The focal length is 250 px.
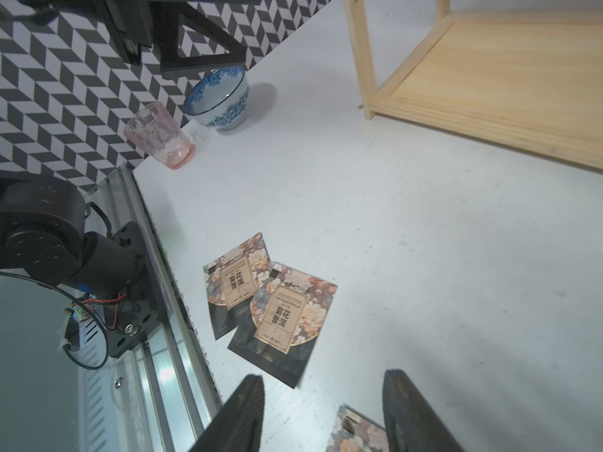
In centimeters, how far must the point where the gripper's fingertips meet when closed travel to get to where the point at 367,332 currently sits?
12.1

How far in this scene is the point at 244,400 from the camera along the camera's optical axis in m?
0.07

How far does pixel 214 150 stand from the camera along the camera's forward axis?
413mm

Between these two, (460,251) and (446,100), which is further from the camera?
(446,100)

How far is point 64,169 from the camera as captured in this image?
0.48 m

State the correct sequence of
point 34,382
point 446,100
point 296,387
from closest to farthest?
point 296,387, point 446,100, point 34,382

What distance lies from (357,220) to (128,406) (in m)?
0.29

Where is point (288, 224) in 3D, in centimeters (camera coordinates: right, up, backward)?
(-1.4, 0.1, -28.3)

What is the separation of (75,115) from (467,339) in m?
0.65

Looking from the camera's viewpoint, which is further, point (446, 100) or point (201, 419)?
point (446, 100)

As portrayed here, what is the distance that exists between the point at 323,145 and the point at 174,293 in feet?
0.82

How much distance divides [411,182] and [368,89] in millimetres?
120

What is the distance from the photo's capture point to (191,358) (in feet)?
0.81

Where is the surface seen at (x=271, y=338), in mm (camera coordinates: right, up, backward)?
(-27, -95, -225)

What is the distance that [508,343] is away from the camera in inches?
6.52

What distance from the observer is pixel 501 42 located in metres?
0.29

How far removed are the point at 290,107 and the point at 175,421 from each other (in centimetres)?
38.7

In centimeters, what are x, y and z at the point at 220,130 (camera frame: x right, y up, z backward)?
(-13.7, 15.1, -43.6)

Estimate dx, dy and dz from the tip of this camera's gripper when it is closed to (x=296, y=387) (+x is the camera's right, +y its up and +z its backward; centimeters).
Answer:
(-0.5, -6.7, -10.5)

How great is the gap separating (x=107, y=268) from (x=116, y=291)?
0.03m

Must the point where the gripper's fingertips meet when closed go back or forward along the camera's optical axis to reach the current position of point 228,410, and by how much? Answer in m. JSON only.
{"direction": "back", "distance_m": 0.022}

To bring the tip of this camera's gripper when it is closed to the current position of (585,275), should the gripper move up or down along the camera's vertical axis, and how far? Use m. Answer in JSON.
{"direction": "up", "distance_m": 0.022}

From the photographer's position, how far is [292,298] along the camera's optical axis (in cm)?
23.7

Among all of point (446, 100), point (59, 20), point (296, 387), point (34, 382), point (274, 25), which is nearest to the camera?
point (296, 387)

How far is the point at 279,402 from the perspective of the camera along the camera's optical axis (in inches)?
7.77

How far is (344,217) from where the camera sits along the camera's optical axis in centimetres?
26.1
